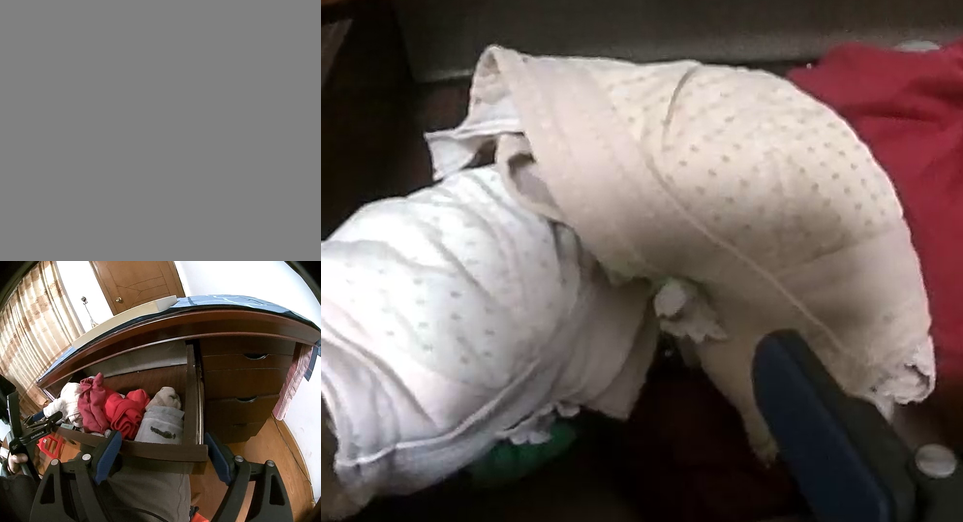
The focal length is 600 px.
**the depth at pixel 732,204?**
117 mm

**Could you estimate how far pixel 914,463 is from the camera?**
77 mm

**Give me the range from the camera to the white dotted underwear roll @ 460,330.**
111 mm

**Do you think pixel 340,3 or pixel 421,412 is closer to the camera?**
pixel 421,412

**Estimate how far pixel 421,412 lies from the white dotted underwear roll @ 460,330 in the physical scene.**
18 mm

